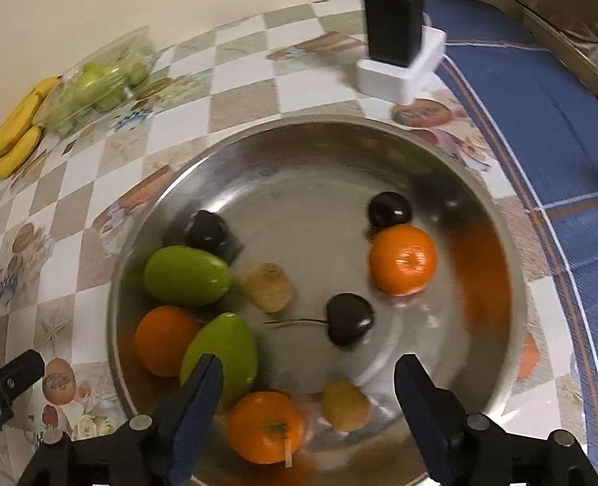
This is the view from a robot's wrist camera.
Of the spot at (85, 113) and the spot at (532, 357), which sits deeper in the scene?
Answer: spot at (85, 113)
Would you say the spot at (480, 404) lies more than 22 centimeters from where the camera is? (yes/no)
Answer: No.
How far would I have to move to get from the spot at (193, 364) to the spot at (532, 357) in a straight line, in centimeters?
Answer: 18.8
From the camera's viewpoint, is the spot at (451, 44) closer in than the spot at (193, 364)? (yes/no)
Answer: No.
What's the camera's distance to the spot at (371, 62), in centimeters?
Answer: 23.0
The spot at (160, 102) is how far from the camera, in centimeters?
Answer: 31.0
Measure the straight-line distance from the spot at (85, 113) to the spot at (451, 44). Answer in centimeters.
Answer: 46.7
